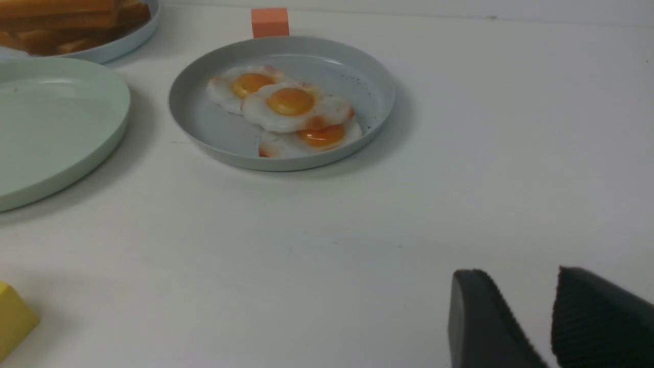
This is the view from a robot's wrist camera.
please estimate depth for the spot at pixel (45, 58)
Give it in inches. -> 16.5 in
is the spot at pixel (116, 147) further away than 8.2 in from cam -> yes
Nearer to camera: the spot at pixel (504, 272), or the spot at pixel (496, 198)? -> the spot at pixel (504, 272)
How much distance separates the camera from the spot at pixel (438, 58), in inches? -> 18.5 in
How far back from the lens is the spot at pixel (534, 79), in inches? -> 17.4 in
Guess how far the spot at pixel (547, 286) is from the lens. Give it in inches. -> 10.8 in
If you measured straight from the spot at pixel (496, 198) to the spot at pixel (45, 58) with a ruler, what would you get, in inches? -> 15.9 in
